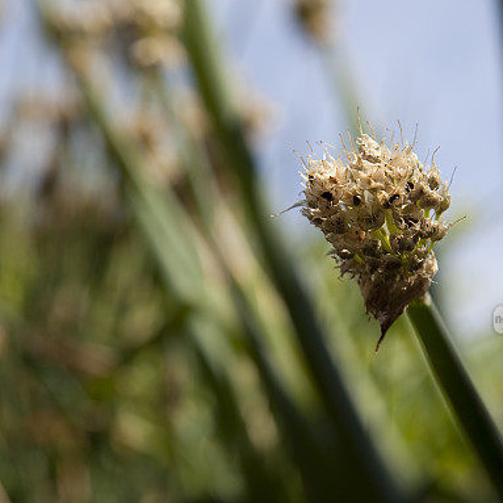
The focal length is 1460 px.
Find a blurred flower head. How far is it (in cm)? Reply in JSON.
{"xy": [315, 7], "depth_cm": 83.1}
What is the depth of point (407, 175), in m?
0.413
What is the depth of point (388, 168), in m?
0.414
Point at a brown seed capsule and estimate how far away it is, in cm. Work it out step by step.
Pixel: (378, 221)
Endpoints: (355, 142), (405, 307)
Span in the image = √((405 - 355)² + (307 - 142)²) = 172 px
Actual span ≈ 4.8 cm
Depth = focal length × actual span / span in the image = 1460 × 4.8 / 172 = 40.7 cm
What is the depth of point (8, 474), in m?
0.860
